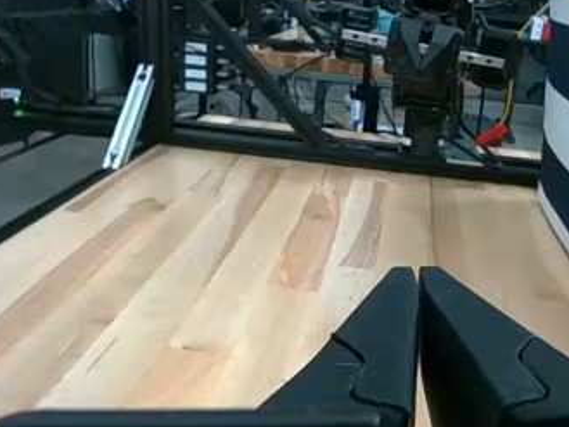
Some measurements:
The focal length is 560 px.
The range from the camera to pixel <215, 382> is 36.4 centimetres.
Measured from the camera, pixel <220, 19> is 73.6 centimetres away.
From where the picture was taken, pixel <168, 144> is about 80.3 centimetres away.
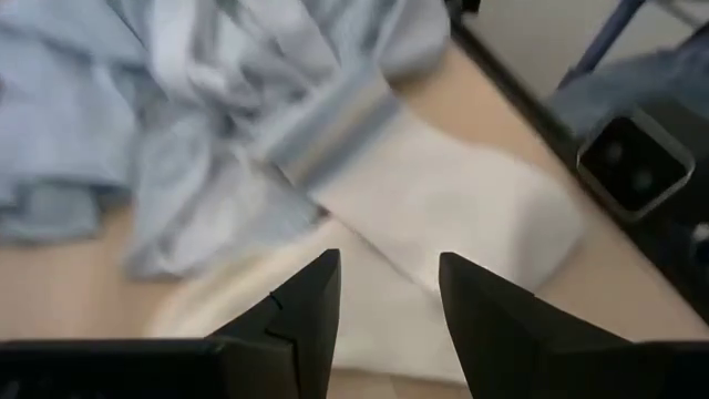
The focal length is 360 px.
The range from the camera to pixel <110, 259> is 21.4 centimetres.
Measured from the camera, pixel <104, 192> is 23.3 centimetres away.
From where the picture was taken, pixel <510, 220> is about 18.4 centimetres away.
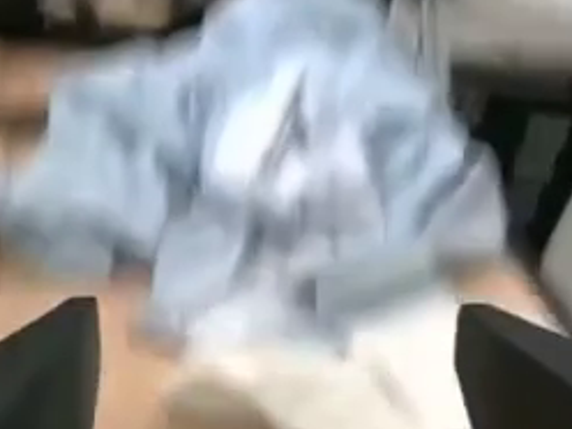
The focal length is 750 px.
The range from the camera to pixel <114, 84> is 57.1 centimetres.
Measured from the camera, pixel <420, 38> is 78.8 centimetres away.
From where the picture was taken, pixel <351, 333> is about 47.1 centimetres away.
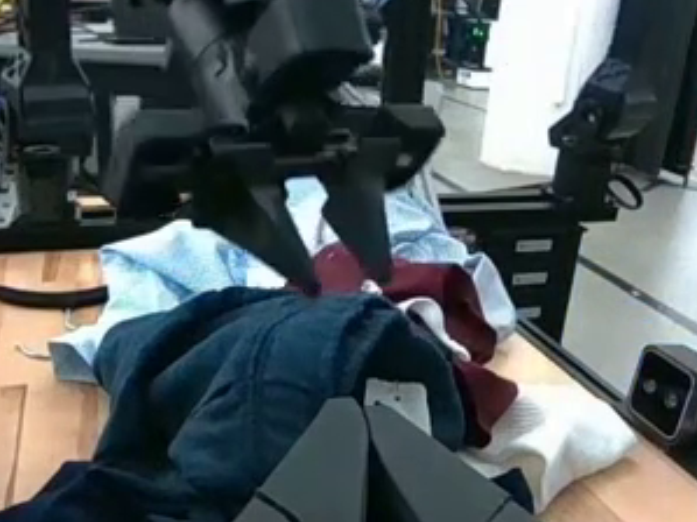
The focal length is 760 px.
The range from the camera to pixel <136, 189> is 35.6 centimetres.
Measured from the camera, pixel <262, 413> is 32.1 centimetres away.
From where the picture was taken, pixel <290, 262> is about 36.9 centimetres away.
